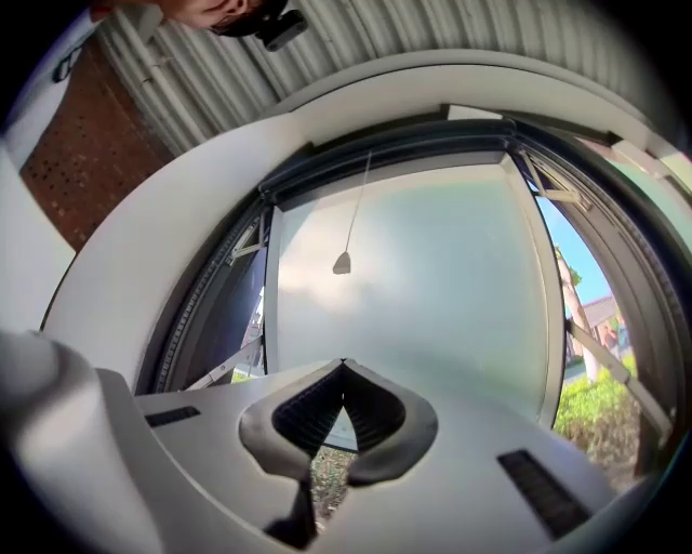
The spot at (x=269, y=137) — depth (inches)? Don't use digits. -> twenty-four inches
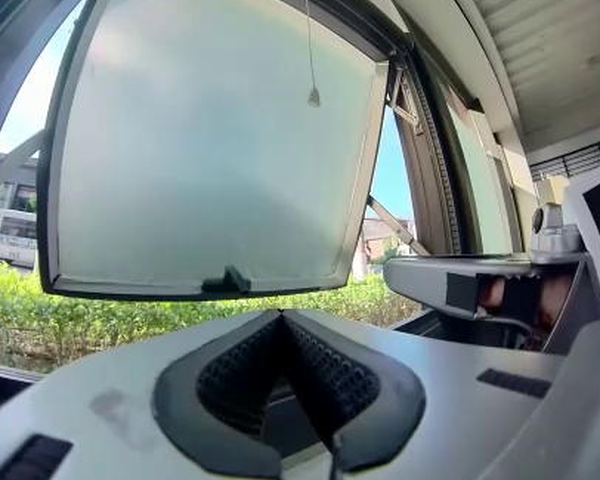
The spot at (x=95, y=262) — depth (inches)? Don't use digits. -> fourteen inches
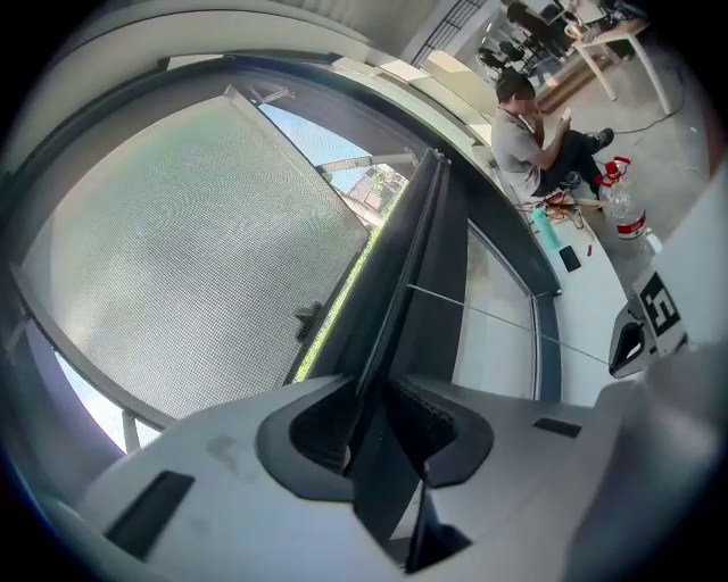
The spot at (x=248, y=171) — depth (inches)? Don't use digits. -> fourteen inches
